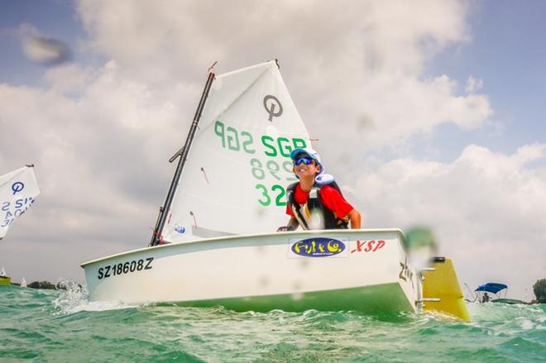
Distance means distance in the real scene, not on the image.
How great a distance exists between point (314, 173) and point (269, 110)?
4254mm

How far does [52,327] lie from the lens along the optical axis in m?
5.03

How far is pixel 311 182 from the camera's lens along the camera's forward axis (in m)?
6.48

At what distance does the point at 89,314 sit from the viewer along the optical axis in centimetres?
574

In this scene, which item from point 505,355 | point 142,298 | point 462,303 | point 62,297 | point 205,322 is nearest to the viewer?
point 505,355

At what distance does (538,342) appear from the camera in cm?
409

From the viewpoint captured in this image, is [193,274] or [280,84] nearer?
[193,274]

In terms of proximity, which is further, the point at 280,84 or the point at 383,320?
the point at 280,84

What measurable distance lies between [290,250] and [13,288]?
17.6 metres

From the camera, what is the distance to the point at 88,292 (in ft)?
22.0

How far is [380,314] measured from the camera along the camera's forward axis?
5.11 m

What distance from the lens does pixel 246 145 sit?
9.81 m

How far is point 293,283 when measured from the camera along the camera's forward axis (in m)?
5.08

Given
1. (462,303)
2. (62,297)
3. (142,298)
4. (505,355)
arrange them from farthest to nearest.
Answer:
(62,297), (462,303), (142,298), (505,355)

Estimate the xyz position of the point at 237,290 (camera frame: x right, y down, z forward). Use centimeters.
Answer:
(-44, 138, 529)

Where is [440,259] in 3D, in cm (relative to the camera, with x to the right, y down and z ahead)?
(262, 122, 657)

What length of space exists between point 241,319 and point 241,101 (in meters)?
6.41

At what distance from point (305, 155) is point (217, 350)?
356 centimetres

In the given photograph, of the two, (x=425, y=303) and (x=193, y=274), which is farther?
(x=425, y=303)

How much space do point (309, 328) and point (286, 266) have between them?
908 mm

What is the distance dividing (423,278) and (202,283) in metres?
4.04

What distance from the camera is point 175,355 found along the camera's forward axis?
11.2 ft

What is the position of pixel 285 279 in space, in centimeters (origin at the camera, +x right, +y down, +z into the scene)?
(16, 119, 509)
